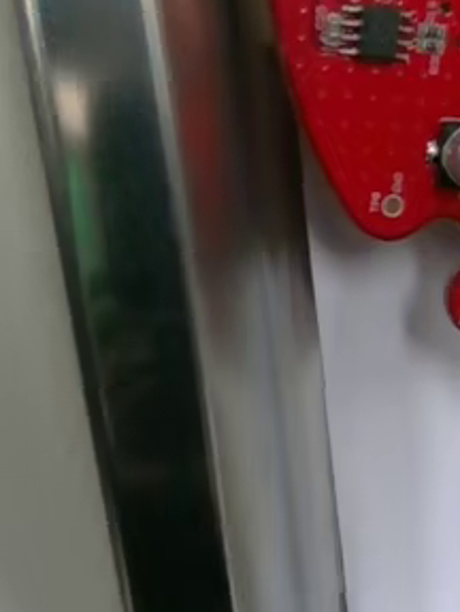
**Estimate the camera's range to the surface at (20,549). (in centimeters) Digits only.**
11

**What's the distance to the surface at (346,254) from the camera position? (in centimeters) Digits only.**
10

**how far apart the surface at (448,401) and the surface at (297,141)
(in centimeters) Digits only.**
4

